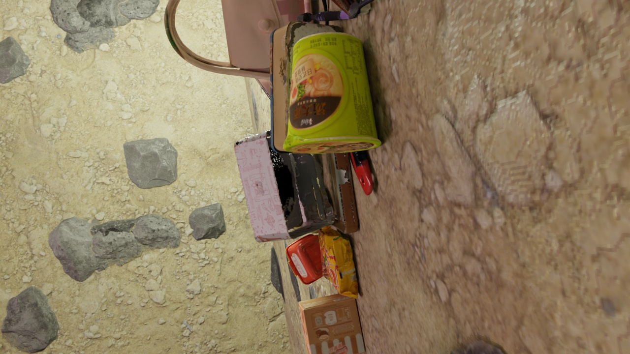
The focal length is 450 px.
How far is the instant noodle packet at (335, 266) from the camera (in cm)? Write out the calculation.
Edge pixels: (333, 228), (343, 295)
Real size parallel to the image plane: about 11.7 cm
Size in pixels = sqrt((343 - 333)^2 + (295 - 228)^2) = 68 px
Distance = focal length * real size / size in pixels = 450 * 11.7 / 68 = 77.4 cm
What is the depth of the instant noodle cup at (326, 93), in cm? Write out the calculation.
Edge pixels: (332, 32), (332, 153)
Real size parallel to the image plane: about 13.9 cm
Size in pixels = 153 - 32 = 121 px
Distance = focal length * real size / size in pixels = 450 * 13.9 / 121 = 51.7 cm
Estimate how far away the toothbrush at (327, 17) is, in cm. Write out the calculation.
Edge pixels: (296, 18), (349, 15)
Real size parallel to the image plane: about 7.0 cm
Size in pixels = sqrt((349 - 296)^2 + (18 - 15)^2) = 53 px
Distance = focal length * real size / size in pixels = 450 * 7.0 / 53 = 59.4 cm
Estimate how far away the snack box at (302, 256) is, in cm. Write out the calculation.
Edge pixels: (305, 235), (305, 284)
Real size parallel to the image plane: about 9.9 cm
Size in pixels = 284 - 235 = 49 px
Distance = focal length * real size / size in pixels = 450 * 9.9 / 49 = 90.9 cm
